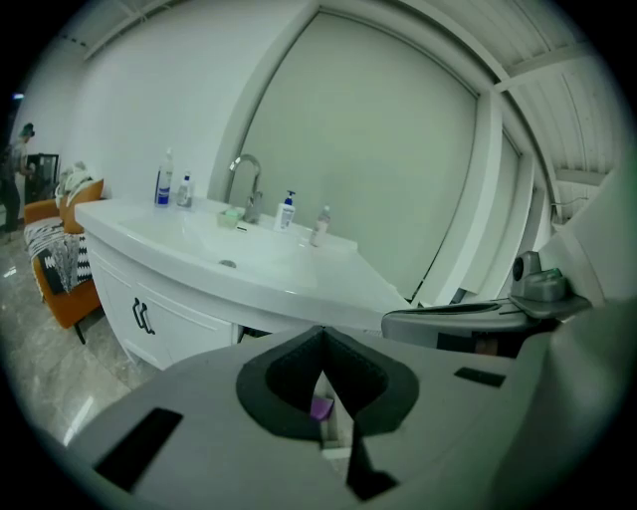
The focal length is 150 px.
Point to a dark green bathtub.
I can't spot any dark green bathtub.
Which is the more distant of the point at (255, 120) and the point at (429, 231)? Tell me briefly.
It's the point at (429, 231).
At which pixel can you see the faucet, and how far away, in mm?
(253, 207), 556 mm
